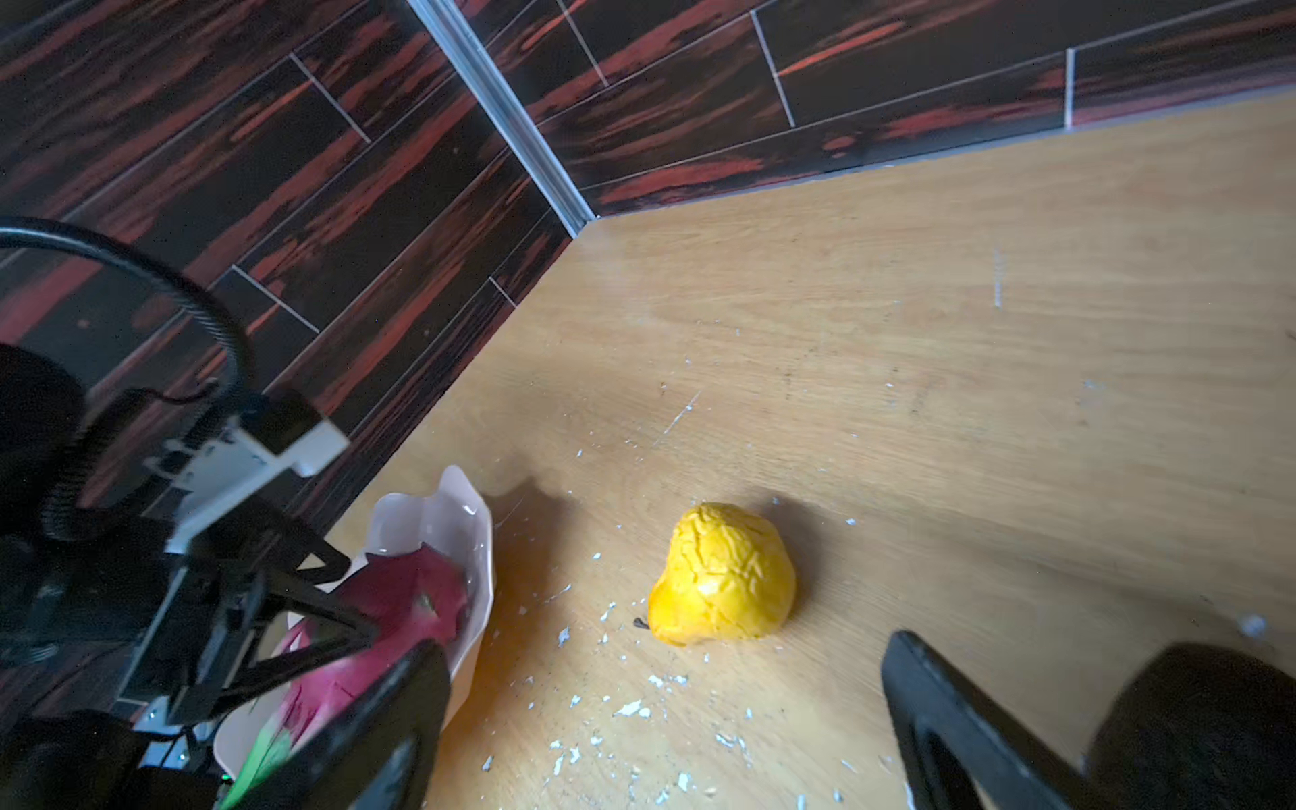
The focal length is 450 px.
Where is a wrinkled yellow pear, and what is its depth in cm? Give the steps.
Location: (726, 586)
Opposite edges: (667, 561), (790, 608)
Span in the image = √((790 - 667)² + (608 - 561)²) = 132 px
Actual span ≈ 6.2 cm
Distance from the camera = focal length · actual span / span in the image = 450 · 6.2 / 132 = 21.1 cm
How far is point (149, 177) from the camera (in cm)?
50.3
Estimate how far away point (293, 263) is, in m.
0.592
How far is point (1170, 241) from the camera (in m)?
0.251
